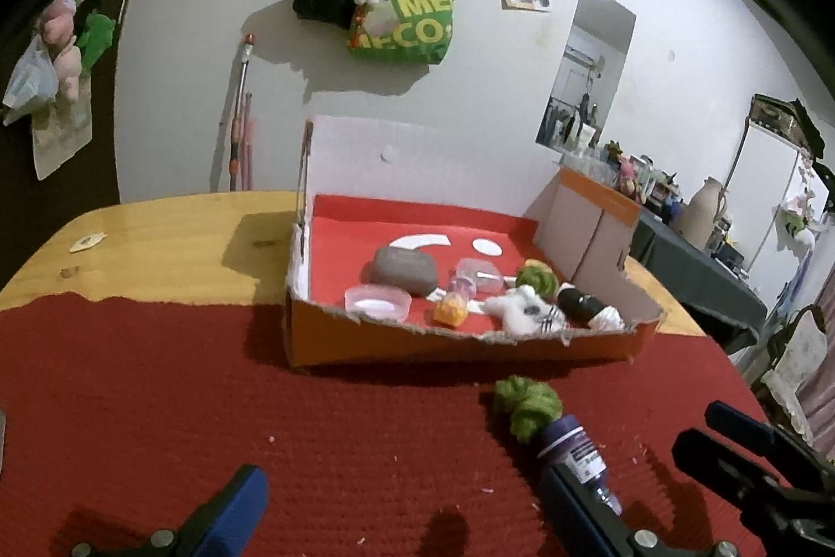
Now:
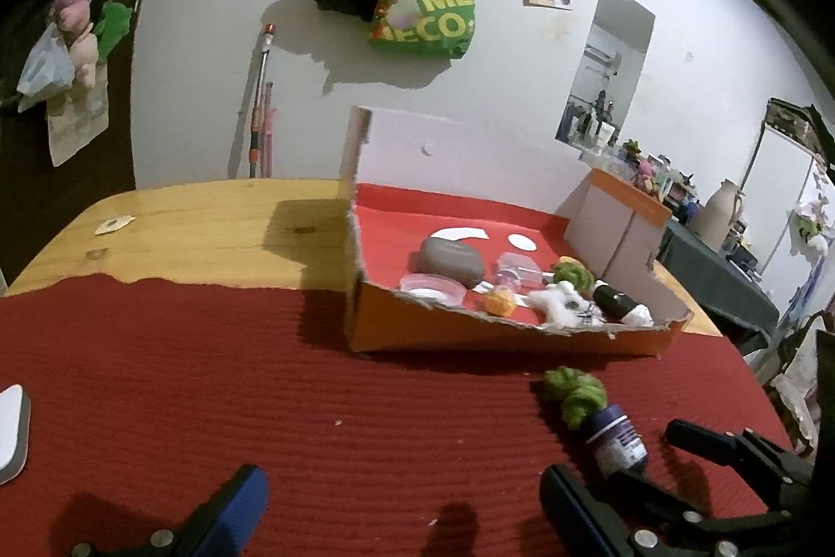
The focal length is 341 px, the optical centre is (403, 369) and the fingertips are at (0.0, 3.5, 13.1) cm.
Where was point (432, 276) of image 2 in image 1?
[381, 286]
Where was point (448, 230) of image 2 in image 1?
[408, 238]
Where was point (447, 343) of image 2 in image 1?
[386, 356]
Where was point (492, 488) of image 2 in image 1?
[428, 505]
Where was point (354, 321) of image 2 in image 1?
[291, 337]
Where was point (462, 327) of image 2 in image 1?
[397, 340]
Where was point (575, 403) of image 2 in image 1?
[524, 415]
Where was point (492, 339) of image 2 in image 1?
[431, 351]
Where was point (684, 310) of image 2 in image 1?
[656, 311]
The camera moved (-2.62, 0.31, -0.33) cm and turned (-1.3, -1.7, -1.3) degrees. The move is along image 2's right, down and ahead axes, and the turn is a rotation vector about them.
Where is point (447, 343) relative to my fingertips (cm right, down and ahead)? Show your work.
Match in image 1: (386, 356)
Lens distortion: small
Without the rotation = (386, 356) rotated by (1.3, 1.7, 1.3) degrees = (397, 348)
Shift in x = 397 - 447 = -50 px
Pixels from centre = 397 - 403 = -6 px
Depth = (focal length × move right - pixels from centre × move ahead) / shift = (341 × (-2.62) - (-6) × (-0.33)) / (-50) = (-893.42 - 1.98) / (-50) = -895.4 / (-50) = 17.9 cm
Right of the camera = (x - centre x) × depth / focal length = (447 - 403) × 17.9 / 341 = 2.3 cm
Down from the camera = (y - centre y) × depth / focal length = (343 - 369) × 17.9 / 341 = -1.4 cm
Offset = (right, down, depth) - fingertips = (2.3, -1.4, 17.9) - (0.0, 3.5, 13.1) = (2.3, -4.9, 4.8) cm
Between the fingers? no
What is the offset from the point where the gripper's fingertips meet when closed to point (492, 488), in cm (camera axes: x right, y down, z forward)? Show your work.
Match in image 1: (428, 505)
Lens distortion: too large to triangulate
Depth by eye ≈ 14.3 cm
Right of the camera ≈ 4.0 cm
Down from the camera ≈ 5.3 cm
Offset = (right, down, depth) - fingertips = (4.0, 5.3, 14.3) - (0.0, 3.5, 13.1) = (4.0, 1.8, 1.2) cm
Between the fingers? no
